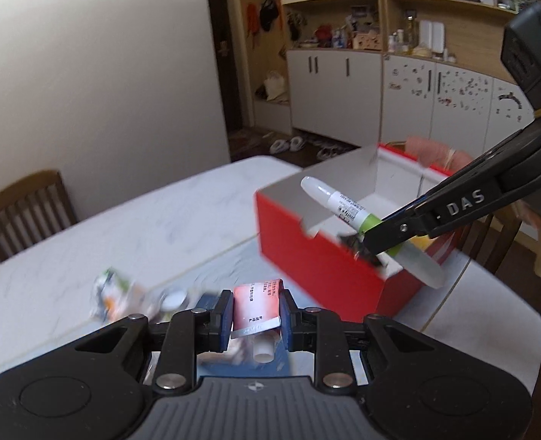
### I'm checking: the red-white tube at pixel (x=257, y=308) further than 6.4 cm from the camera? Write 1 for yes and 0 for no.
1

### I'm checking: pixel (x=136, y=207) further than 80 cm from the camera? Write 1 for yes and 0 for no.
0

### I'm checking: pixel (x=201, y=33) further than 70 cm from the camera? Write 1 for yes and 0 for no.
1

### I'm checking: pixel (x=428, y=180) further than 24 cm from the camera? Write 1 for yes and 0 for no.
1

### I'm checking: pixel (x=422, y=53) further than 400 cm from the camera? Write 1 for yes and 0 for no.
0

### I'm checking: pixel (x=147, y=14) further than 200 cm from the camera? Write 1 for yes and 0 for no.
0

